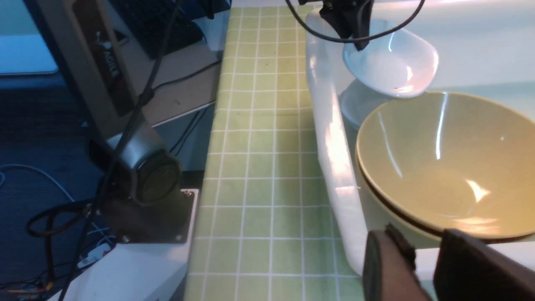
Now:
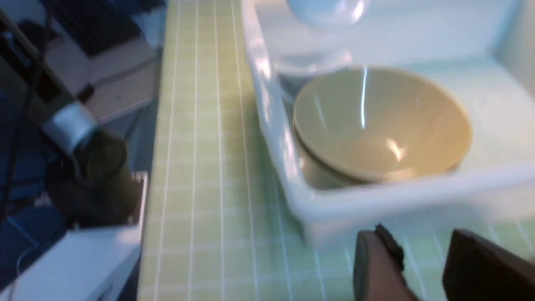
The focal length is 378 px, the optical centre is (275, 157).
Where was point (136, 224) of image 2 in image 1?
[184, 242]
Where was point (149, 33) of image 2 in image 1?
[211, 38]
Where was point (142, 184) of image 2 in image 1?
[192, 200]
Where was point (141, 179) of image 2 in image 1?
[192, 192]
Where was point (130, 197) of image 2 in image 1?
[180, 215]
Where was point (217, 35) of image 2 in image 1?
[278, 45]
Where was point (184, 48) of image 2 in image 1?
[244, 58]
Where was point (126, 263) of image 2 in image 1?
[173, 280]
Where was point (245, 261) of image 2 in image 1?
[293, 298]
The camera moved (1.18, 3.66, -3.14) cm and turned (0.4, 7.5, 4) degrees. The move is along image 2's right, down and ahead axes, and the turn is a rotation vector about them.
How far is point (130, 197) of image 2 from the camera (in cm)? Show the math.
Match in image 1: (180, 215)
Lens distortion: small
Corrected for the turn = (180, 215) rotated by (-0.4, -7.5, -4) degrees = (130, 229)
Shift in y = 229 - 197 = 32 px
Pixels from centre = 229 - 157 = 72 px
Depth = (focal length * move down - pixels from centre * move ahead) / shift = (378 * 3.66 - 72 * (-3.14)) / 32 = (1383.48 - (-226.08)) / 32 = 1609.56 / 32 = 50.3 cm
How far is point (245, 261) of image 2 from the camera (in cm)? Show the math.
Match in image 1: (293, 298)
Lens distortion: small
Corrected for the turn = (293, 298) rotated by (-0.4, -7.5, -4) degrees = (253, 301)
Shift in y = 301 - 261 = 40 px
Pixels from centre = 301 - 157 = 144 px
Depth = (focal length * move down - pixels from centre * move ahead) / shift = (378 * 3.66 - 144 * (-3.14)) / 40 = (1383.48 - (-452.16)) / 40 = 1835.64 / 40 = 45.9 cm
